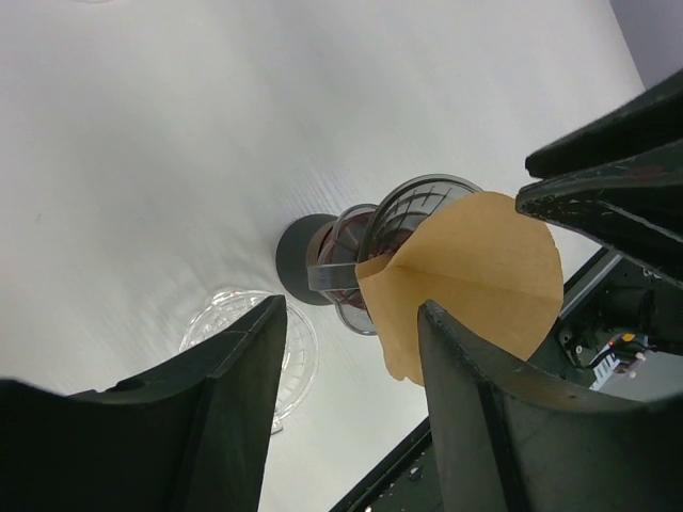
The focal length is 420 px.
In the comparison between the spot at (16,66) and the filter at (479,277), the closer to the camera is the filter at (479,277).
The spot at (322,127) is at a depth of 42 centimeters.
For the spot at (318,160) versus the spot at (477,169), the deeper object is the spot at (477,169).
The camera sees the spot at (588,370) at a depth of 56 centimeters.
